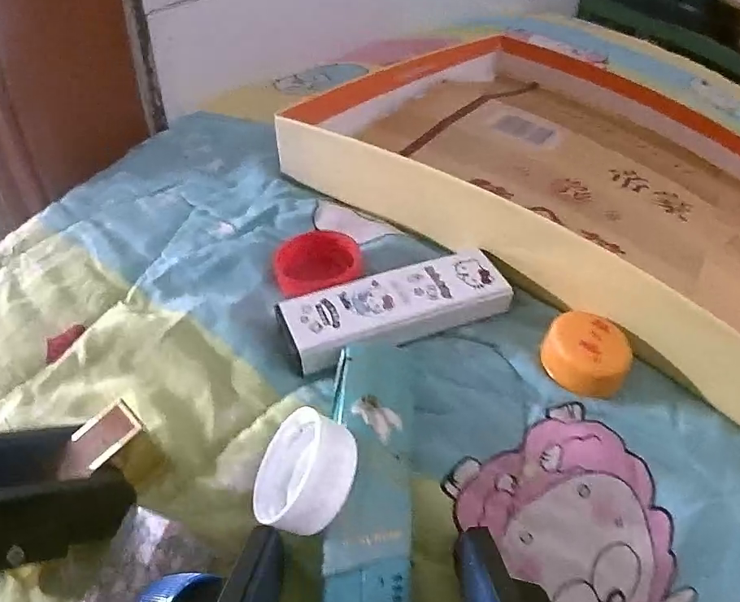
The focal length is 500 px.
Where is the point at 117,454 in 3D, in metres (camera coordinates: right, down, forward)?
(-0.068, 0.038, 0.117)

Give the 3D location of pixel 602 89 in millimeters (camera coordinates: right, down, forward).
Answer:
(162, -160, 313)

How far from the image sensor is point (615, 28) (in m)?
0.870

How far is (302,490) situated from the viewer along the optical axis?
0.352 ft

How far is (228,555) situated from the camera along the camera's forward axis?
11.2 centimetres

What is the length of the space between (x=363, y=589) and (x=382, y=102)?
0.245 metres

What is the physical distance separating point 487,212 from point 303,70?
0.846ft

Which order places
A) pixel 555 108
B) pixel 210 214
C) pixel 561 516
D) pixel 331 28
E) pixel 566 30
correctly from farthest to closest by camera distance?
pixel 566 30, pixel 331 28, pixel 555 108, pixel 210 214, pixel 561 516

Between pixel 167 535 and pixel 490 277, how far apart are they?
131 mm

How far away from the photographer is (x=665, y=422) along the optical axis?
141 millimetres

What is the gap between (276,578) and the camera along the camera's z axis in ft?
0.322

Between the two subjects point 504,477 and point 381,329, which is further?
point 381,329

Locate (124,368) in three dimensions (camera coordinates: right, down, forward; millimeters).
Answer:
(-83, 20, 155)

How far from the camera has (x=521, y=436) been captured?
139 mm

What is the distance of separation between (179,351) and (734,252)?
257 mm

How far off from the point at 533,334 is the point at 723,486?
84mm

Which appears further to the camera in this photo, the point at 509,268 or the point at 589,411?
the point at 509,268

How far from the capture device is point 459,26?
0.494 meters

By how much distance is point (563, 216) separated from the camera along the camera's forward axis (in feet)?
0.704

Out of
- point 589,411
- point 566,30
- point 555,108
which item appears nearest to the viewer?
point 589,411

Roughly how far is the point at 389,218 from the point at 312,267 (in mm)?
44

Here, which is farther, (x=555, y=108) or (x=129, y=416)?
(x=555, y=108)

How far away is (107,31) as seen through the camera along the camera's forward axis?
0.225 m
